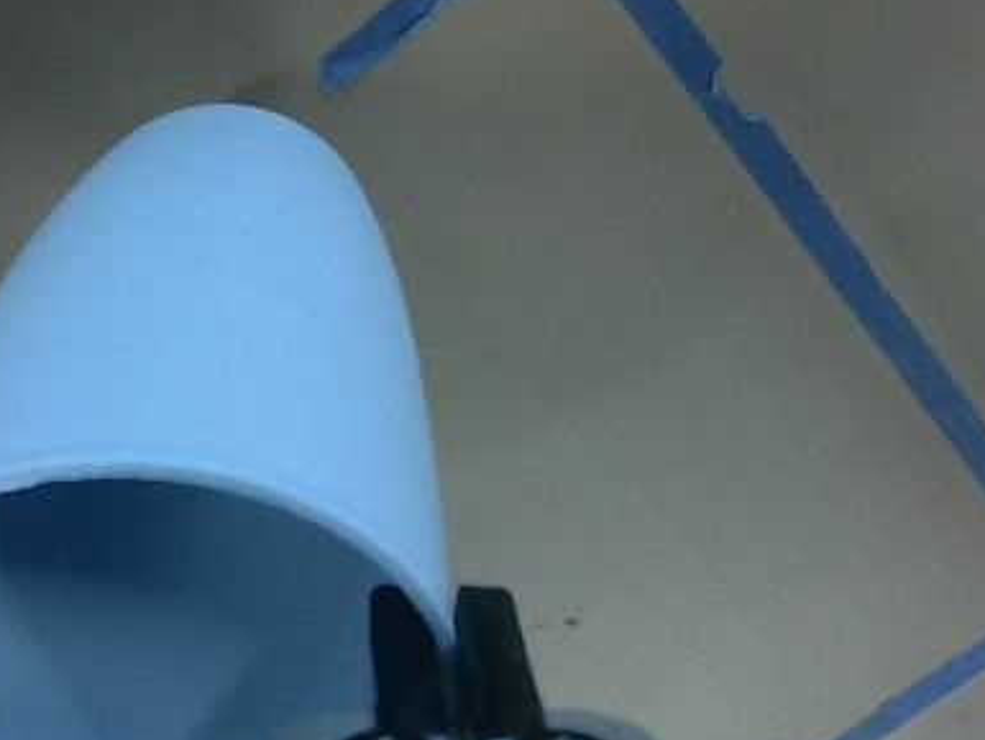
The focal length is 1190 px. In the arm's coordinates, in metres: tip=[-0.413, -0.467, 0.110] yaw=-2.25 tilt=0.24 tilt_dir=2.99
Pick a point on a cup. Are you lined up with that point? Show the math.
Cup: pixel (198, 393)
Where the gripper would land: (338, 332)
Gap right in the picture: about -0.030 m
Gap up in the picture: about 0.047 m (as if seen from straight overhead; perspective puts the point's pixel below the landing spot)
Picture right, in the arm's axes = (cos(yaw), sin(yaw)) = (cos(-2.25), sin(-2.25)) = (-0.628, -0.778)
Picture up, in the arm's axes = (-sin(yaw), cos(yaw)) = (0.778, -0.628)
Move = gap right * picture right + gap up * picture up = -0.030 * (-0.628, -0.778) + 0.047 * (0.778, -0.628) = (0.055, -0.006) m
Goal = tip + move = (-0.413, -0.467) + (0.055, -0.006) = (-0.358, -0.473) m
Length of the move = sqrt(0.055^2 + (-0.006)^2) = 0.055 m
Lined up (within 0.02 m)? 0.055 >= 0.02, so no
